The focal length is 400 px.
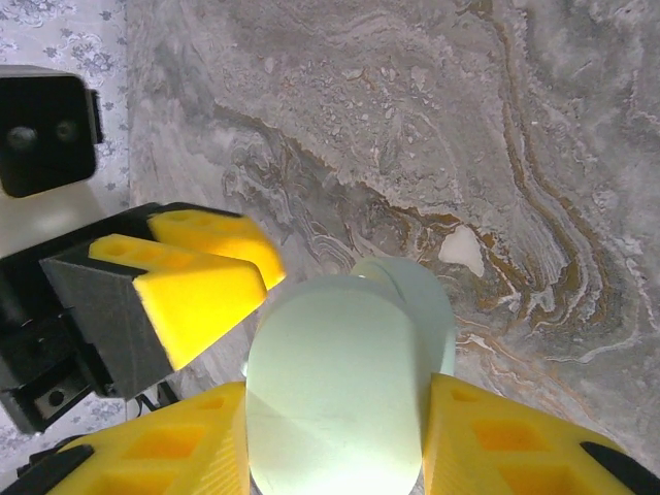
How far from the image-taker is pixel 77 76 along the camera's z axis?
0.515 feet

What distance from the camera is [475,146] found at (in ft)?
0.506

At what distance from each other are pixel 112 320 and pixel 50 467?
82 mm

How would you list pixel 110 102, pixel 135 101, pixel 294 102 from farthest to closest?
pixel 110 102 → pixel 135 101 → pixel 294 102

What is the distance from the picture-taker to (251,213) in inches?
11.74

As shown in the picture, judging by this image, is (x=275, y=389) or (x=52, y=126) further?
(x=52, y=126)

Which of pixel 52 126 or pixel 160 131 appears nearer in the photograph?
pixel 52 126

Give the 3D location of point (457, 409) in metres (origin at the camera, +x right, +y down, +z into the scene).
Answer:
(0.023, 0.030, 0.074)

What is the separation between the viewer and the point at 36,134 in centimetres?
14.7

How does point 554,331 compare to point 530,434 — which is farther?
point 554,331

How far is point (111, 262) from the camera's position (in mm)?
133

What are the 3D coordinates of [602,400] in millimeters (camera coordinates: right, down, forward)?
(87, 49, 128)

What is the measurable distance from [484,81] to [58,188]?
175 millimetres

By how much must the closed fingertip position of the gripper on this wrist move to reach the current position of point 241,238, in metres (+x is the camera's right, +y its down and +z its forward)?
(-0.036, -0.039, 0.065)

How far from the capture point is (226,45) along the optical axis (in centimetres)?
30.3

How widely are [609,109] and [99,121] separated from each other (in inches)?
7.56

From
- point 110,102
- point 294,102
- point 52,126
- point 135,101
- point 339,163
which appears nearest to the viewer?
point 52,126

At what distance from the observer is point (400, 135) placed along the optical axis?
0.182m

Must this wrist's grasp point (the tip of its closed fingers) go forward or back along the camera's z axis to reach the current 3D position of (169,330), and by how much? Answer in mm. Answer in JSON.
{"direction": "forward", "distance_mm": 35}

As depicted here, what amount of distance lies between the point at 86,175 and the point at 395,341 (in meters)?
0.154

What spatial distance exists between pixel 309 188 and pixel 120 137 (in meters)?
0.473

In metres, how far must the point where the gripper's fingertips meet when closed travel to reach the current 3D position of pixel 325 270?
0.144

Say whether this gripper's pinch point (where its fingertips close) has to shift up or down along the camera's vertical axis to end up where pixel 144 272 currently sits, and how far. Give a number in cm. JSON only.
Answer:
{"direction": "up", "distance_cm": 2.8}

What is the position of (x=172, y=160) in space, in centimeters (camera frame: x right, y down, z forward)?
(-16.5, -9.1, 41.8)

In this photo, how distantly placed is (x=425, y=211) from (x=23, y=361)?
163 millimetres

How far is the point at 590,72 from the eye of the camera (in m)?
0.122

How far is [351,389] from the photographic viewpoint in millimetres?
81
